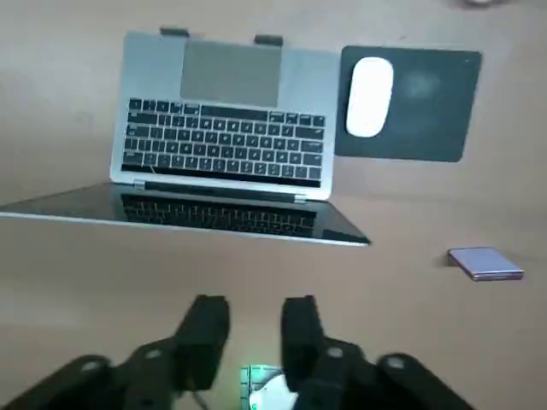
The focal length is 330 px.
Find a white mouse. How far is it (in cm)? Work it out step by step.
Position in the image: (371, 90)
Endpoints: (365, 136), (375, 57)
Apparent size = √((375 - 365)² + (136 - 57)²) = 80 px
Physical size ≈ 11.2 cm
Depth = focal length × physical size / apparent size = 330 × 11.2 / 80 = 46.2 cm
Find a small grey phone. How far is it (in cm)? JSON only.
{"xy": [483, 264], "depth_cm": 51.8}
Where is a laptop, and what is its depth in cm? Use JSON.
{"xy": [223, 149], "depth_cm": 45.6}
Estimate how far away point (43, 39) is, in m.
0.491
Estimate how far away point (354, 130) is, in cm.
50.4
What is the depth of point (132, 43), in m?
0.457
